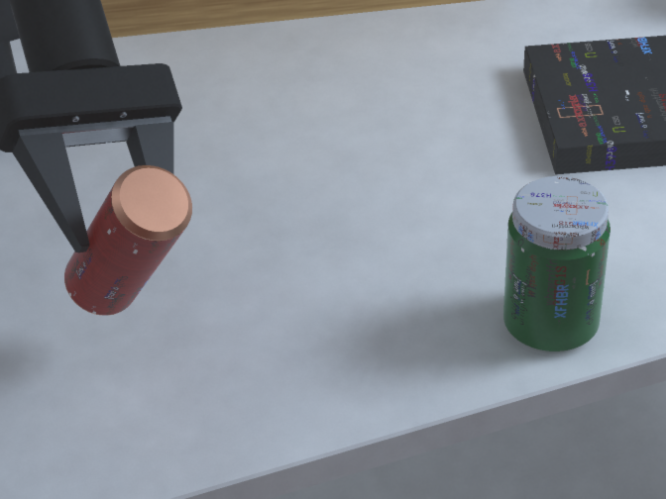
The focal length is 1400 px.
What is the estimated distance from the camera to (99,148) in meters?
1.221

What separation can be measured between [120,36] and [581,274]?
1.922 ft

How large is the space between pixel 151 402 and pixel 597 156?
425mm

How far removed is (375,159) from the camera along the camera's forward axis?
1.192 meters

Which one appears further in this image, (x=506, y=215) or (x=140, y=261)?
(x=506, y=215)

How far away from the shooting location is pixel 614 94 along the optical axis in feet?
3.933

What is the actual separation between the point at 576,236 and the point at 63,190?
342 millimetres

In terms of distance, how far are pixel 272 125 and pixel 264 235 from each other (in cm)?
14.7

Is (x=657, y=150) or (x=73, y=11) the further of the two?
(x=657, y=150)

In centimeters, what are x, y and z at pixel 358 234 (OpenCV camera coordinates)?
(2.0, -1.2, 112.1)

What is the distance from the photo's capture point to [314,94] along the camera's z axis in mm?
1267

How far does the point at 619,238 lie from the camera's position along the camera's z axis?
43.46 inches

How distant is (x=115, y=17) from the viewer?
4.387 feet

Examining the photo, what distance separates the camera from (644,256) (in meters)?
1.086

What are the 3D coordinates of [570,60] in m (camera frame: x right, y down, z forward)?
(0.210, -0.167, 1.239)

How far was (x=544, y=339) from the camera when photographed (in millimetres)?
1000
